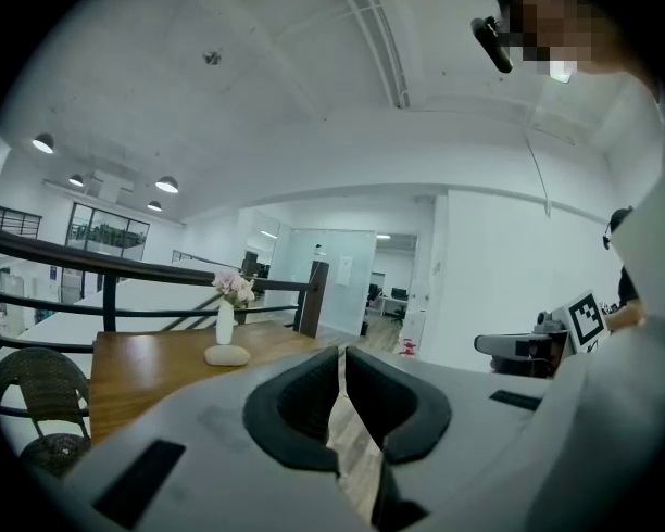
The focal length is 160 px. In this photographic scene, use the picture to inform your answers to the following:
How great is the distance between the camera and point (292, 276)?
14.008 feet

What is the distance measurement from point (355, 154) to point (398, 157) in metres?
0.516

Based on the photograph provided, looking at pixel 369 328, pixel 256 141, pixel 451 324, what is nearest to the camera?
pixel 451 324

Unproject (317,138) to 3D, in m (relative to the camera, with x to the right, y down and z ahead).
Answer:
(-0.227, -1.880, 2.061)

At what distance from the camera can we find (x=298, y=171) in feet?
6.887

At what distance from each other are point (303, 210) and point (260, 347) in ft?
13.603

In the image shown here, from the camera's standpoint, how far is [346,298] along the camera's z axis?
11.824ft

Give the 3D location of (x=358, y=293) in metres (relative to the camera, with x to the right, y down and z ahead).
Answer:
(0.554, 0.605, 3.508)

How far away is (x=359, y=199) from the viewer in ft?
11.514

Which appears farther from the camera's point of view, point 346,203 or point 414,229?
point 346,203

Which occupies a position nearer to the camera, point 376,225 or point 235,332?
point 235,332

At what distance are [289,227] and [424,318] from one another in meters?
3.913

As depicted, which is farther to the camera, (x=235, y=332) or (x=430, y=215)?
(x=430, y=215)

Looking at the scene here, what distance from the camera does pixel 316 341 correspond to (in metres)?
0.952

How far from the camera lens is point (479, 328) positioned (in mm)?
1034

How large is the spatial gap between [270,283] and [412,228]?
10.153ft

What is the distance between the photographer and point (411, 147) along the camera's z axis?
143.2cm

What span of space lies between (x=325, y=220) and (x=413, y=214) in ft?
6.840

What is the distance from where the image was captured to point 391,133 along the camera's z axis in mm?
1562

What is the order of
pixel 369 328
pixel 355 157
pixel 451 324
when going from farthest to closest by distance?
pixel 369 328 → pixel 355 157 → pixel 451 324

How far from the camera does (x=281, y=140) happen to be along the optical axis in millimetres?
2417

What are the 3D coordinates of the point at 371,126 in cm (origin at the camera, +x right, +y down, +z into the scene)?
(48.1, -179.7, 170.2)

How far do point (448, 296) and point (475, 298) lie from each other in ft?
0.788
